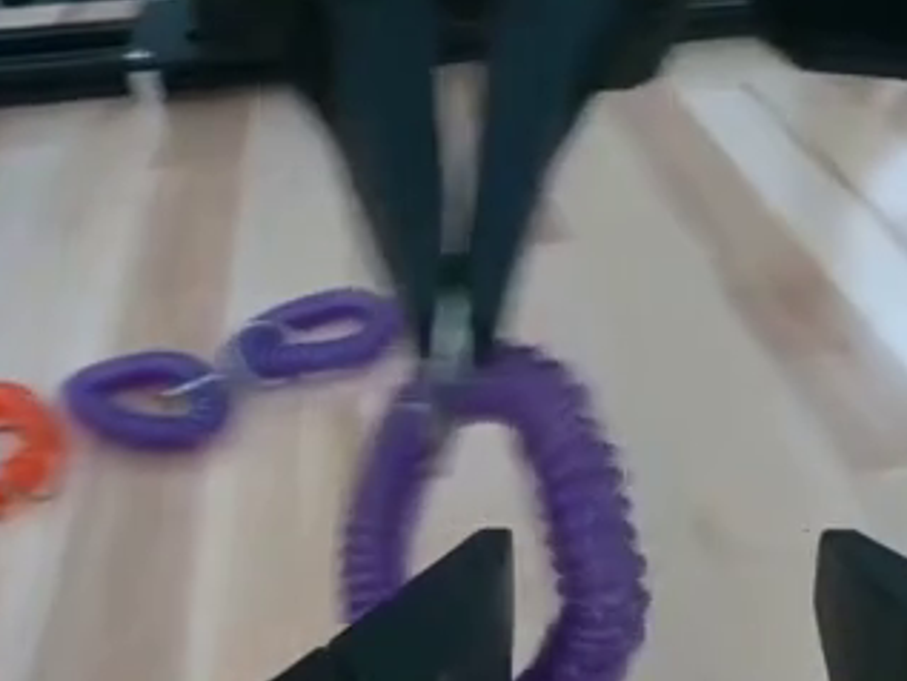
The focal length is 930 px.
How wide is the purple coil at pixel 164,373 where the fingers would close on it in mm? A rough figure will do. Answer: about 52 millimetres
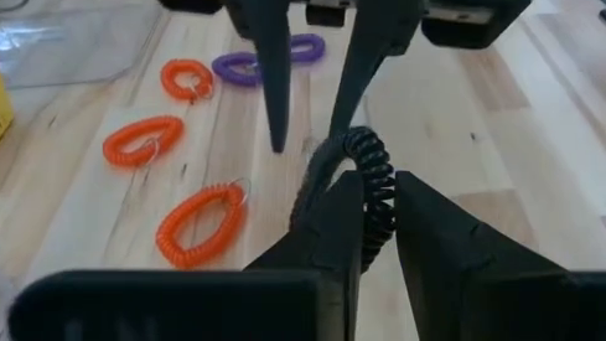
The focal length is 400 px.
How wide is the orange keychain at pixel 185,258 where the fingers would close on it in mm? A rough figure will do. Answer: about 60 millimetres
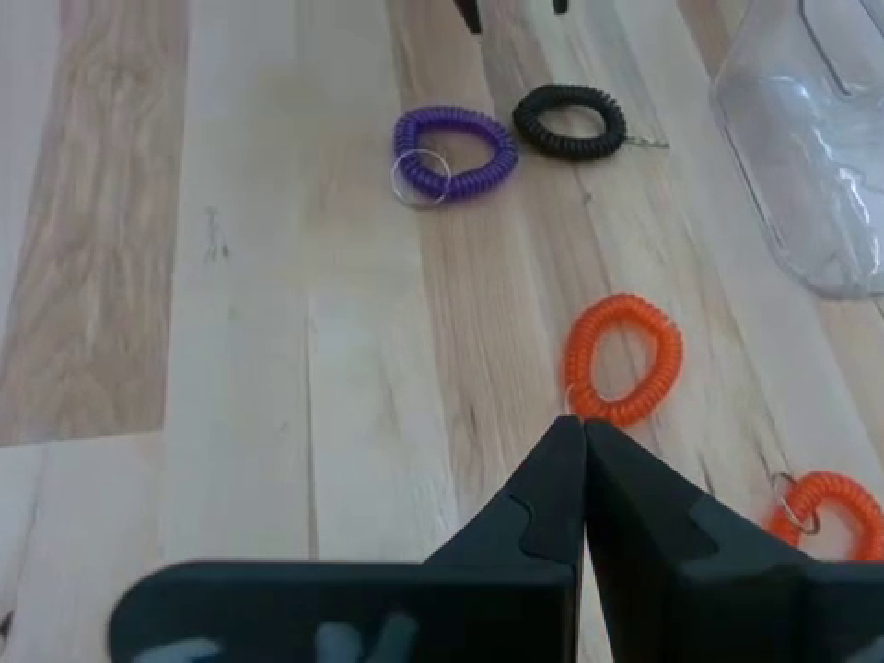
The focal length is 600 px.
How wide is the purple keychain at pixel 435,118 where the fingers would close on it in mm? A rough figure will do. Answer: about 52 millimetres
